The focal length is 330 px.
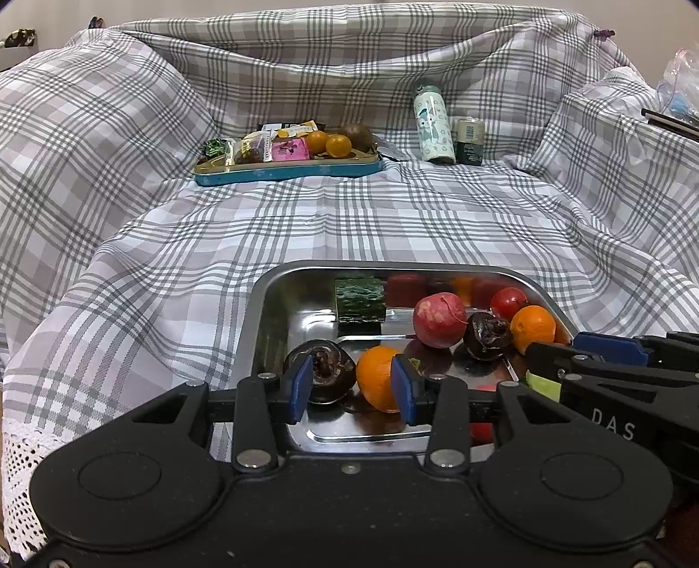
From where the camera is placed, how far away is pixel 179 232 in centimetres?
34.3

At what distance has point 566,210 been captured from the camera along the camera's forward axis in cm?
38.9

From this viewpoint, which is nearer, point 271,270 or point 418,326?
point 418,326

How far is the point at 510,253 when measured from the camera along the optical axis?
0.325 m

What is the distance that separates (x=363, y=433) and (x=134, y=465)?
16.1 cm

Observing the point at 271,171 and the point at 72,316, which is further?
the point at 271,171

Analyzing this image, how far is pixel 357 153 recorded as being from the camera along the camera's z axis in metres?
0.480

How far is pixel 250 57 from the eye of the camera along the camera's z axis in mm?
538

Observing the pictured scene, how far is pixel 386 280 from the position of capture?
0.906ft

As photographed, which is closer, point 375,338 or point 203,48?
point 375,338

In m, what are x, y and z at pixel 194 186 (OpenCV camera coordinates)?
(-0.245, -0.154, 0.464)

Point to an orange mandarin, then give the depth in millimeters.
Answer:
(376, 379), 185 millimeters

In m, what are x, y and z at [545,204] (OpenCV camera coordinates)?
(0.312, -0.127, 0.446)

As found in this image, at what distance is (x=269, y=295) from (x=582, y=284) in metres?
0.315

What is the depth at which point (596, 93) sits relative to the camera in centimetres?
39.9

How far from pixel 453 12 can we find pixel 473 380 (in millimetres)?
665

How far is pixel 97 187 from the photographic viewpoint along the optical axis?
0.332 meters

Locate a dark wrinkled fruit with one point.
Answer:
[325,370]

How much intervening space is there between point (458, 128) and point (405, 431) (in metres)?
0.580
